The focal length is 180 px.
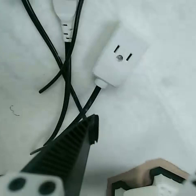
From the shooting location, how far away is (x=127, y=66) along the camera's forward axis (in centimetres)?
17.9

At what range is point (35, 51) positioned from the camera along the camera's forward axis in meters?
0.182

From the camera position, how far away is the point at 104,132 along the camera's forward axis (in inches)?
8.64

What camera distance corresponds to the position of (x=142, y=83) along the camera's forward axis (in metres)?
0.186

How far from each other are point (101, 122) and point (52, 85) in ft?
0.223

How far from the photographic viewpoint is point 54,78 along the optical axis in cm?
18.9

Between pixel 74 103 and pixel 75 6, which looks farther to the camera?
pixel 74 103

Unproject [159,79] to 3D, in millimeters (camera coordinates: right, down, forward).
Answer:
(61, -19, 182)

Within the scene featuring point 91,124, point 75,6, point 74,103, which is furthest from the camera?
point 74,103

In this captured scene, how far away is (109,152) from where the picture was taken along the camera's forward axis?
233 millimetres

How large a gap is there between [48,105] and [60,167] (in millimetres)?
133

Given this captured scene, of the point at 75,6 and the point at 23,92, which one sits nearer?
the point at 75,6

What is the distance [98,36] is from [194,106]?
0.400 feet

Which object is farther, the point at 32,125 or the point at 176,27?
the point at 32,125

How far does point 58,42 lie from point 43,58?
0.076 feet

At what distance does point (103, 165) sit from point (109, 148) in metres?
0.030

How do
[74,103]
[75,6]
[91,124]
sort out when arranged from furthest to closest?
[74,103]
[75,6]
[91,124]

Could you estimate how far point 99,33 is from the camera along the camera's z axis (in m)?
0.168

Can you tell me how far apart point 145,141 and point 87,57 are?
119 millimetres

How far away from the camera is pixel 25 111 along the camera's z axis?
0.217m

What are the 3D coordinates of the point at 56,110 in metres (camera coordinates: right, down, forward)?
(-0.046, 0.014, 0.212)

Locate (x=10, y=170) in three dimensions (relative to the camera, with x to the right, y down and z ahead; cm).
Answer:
(-12.2, 10.0, 26.5)

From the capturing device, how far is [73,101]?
0.204 meters
